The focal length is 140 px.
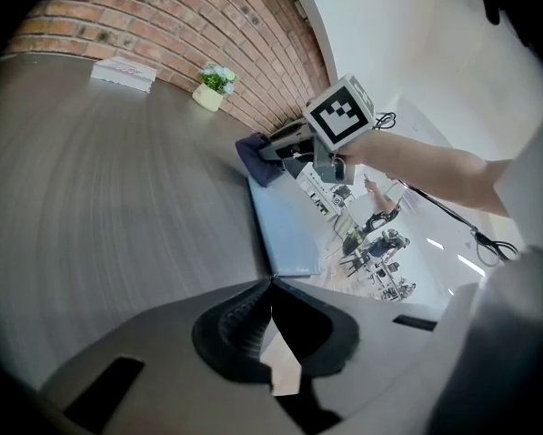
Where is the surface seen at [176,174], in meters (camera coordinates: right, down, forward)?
(-0.119, -0.054, 0.147)

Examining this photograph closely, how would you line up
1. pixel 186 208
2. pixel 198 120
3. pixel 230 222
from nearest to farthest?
pixel 186 208 < pixel 230 222 < pixel 198 120

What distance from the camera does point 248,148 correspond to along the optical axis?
0.783ft

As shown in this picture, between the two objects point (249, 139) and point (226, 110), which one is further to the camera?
point (226, 110)

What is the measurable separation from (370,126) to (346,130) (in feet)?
0.098

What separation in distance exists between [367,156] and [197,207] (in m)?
0.247

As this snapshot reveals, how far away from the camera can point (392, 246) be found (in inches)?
104.73

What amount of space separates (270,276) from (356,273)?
4.048 metres

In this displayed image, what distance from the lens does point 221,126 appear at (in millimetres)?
402

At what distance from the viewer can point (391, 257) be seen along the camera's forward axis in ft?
9.439

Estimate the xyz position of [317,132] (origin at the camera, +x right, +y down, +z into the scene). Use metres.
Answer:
(0.059, -0.106, 0.150)

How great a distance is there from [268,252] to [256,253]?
0.050ft

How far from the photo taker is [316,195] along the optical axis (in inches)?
58.05

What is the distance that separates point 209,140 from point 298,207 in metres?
0.306

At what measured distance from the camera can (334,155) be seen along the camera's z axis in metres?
0.172

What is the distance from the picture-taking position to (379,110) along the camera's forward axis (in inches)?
34.42

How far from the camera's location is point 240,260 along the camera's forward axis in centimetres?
14.4

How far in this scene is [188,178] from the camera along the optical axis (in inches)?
6.25

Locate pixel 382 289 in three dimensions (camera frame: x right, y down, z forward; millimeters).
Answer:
(3262, 2144, 3145)

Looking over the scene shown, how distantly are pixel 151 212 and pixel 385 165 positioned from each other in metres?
0.303

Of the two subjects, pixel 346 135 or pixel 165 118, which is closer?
pixel 346 135

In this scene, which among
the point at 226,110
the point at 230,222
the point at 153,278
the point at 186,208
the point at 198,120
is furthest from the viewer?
the point at 226,110

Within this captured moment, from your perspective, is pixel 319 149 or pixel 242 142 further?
pixel 242 142
